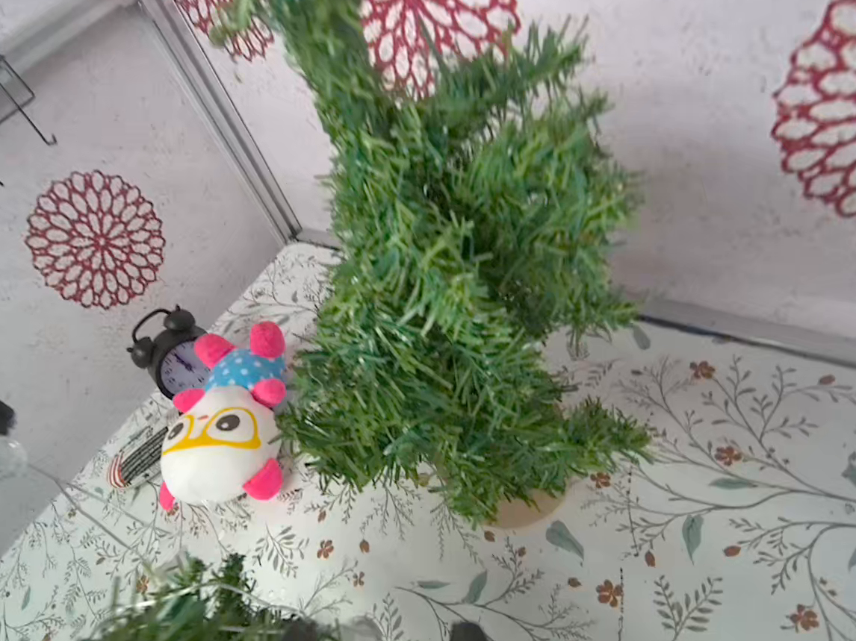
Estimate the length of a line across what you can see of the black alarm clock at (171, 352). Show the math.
Real size ≈ 7.7 cm
Opposite edges: (150, 373), (197, 327)
Size in pixels = √((197 - 150)² + (373 - 327)²) = 66 px
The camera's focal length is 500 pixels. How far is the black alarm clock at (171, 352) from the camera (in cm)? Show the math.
Depth = focal length · real size / size in pixels = 500 · 7.7 / 66 = 58.3 cm
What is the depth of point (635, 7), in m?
0.348
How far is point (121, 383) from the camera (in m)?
0.749
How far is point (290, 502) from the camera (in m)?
0.506
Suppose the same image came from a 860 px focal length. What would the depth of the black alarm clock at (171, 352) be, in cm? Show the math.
Depth = focal length · real size / size in pixels = 860 · 7.7 / 66 = 100.3 cm
